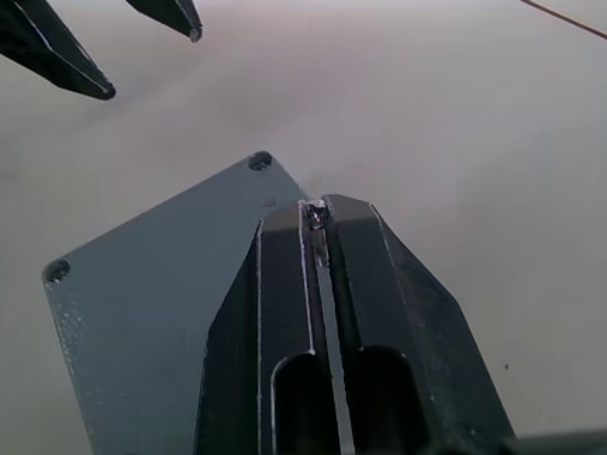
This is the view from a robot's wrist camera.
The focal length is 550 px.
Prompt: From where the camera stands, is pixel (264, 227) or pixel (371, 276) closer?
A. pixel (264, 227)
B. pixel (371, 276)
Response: B

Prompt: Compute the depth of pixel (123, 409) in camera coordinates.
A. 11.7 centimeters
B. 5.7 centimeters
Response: A

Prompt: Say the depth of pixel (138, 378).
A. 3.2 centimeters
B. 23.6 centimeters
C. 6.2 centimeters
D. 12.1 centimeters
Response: D

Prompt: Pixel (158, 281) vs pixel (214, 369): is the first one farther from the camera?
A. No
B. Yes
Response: B

